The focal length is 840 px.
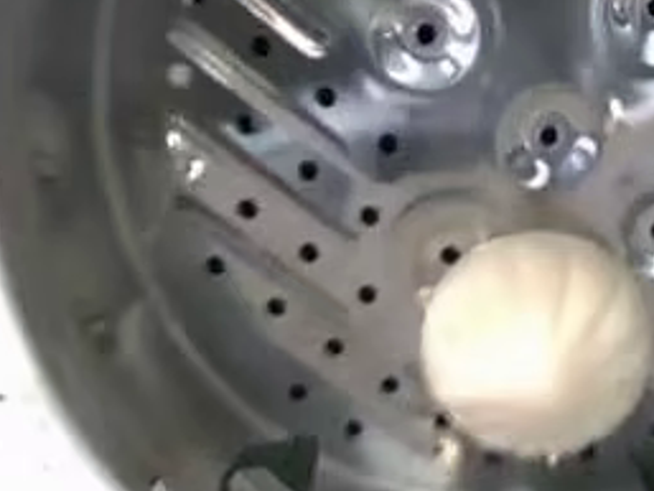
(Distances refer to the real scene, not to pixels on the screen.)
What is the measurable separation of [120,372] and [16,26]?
101 millimetres

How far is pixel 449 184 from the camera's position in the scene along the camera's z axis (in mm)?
274

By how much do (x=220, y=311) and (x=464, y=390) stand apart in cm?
9.1

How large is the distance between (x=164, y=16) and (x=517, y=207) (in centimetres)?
12.6

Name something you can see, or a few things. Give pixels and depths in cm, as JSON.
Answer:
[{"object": "tray baozi", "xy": [538, 339], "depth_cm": 24.3}]

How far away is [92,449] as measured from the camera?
0.759 ft

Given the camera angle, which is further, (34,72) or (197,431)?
(197,431)

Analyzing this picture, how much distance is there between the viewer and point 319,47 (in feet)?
0.863

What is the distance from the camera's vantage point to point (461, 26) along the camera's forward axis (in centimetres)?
25.6

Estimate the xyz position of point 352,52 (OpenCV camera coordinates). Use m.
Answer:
(0.009, -0.060, 0.263)

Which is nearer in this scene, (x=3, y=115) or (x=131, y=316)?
(x=3, y=115)

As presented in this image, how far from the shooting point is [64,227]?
24.1 cm

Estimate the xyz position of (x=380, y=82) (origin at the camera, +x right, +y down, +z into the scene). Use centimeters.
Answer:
(1.8, -5.1, 26.5)

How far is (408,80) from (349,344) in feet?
0.312

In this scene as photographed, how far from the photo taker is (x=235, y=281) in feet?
0.959

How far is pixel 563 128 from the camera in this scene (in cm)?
26.3

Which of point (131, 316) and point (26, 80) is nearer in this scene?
point (26, 80)

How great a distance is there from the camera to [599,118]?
26.0 cm
